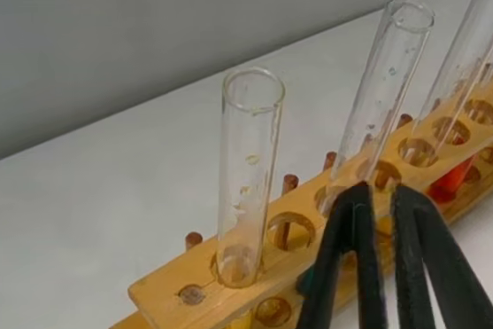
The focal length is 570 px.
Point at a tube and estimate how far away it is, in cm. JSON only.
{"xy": [406, 16], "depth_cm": 19.8}
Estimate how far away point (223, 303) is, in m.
0.231
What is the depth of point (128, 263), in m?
0.336
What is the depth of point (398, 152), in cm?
30.3
